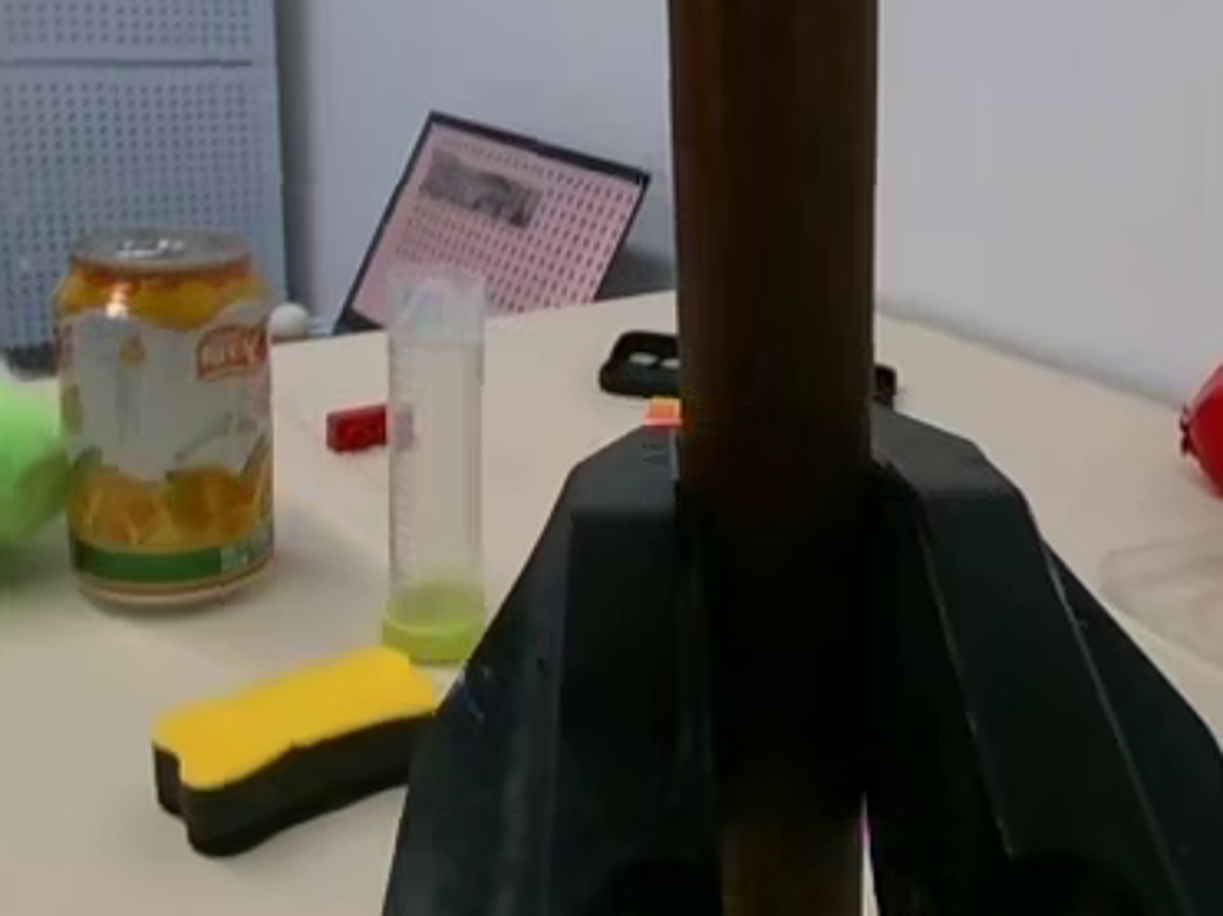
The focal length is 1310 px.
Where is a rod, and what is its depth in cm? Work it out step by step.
Position in the image: (766, 44)
Edge pixels: (684, 342), (871, 342)
Span in the image = 871 - 684 = 187 px
Actual span ≈ 1.1 cm
Depth = focal length · actual span / span in the image = 1310 · 1.1 / 187 = 7.7 cm
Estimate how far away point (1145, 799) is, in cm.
6.2
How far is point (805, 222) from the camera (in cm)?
7.5
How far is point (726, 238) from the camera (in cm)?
7.6
